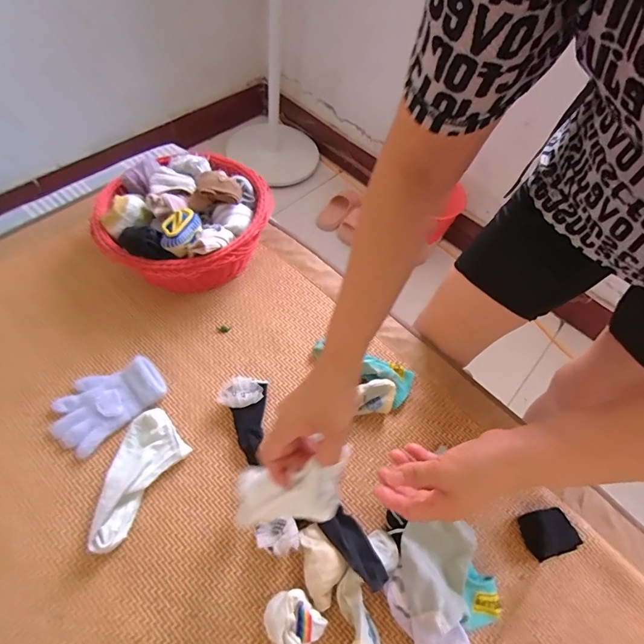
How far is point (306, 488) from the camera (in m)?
0.396
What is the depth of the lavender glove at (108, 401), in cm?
54.2
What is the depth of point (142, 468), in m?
0.482
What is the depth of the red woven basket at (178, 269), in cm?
64.9
